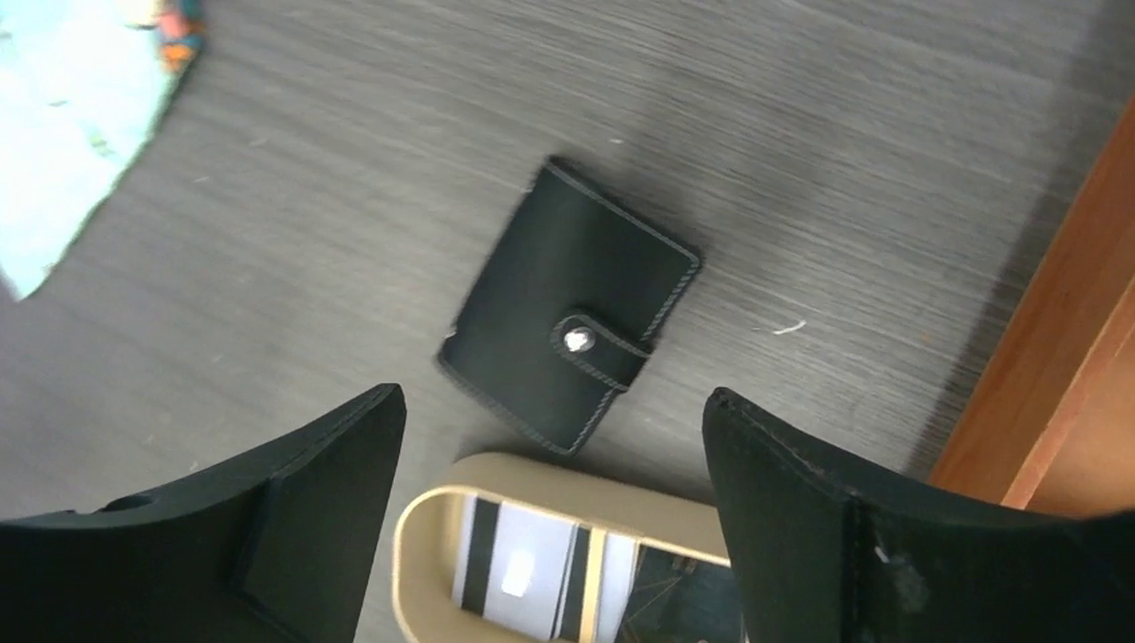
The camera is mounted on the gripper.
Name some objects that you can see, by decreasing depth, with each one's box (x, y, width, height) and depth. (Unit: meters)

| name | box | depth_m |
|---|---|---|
| light blue cloth | [0, 0, 177, 299] | 0.293 |
| beige plastic tray | [392, 453, 337, 190] | 0.276 |
| black leather wallet | [438, 157, 263, 297] | 0.233 |
| brown wooden box | [930, 102, 205, 414] | 0.167 |

